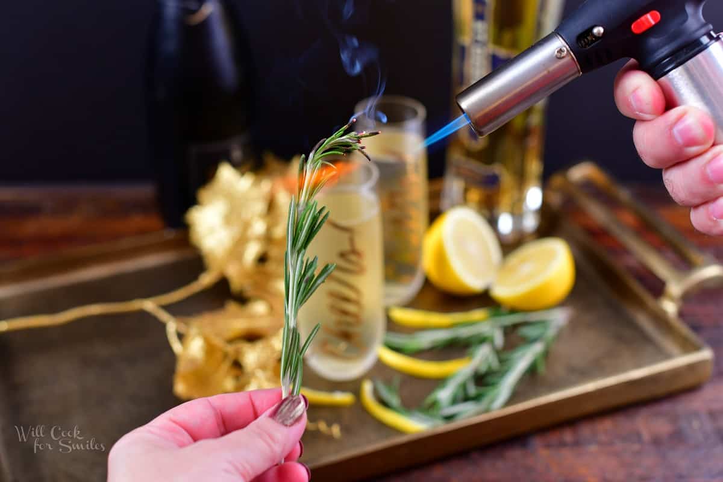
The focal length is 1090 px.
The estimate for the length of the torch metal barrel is 5.1 centimetres.
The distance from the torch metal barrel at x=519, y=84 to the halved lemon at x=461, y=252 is 27.4 centimetres.
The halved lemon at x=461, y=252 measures 5.3 centimetres across.
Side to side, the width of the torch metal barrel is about 2.1 centimetres.
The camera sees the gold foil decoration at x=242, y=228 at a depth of 74.4 centimetres.
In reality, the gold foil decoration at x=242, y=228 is 9.2 centimetres wide.
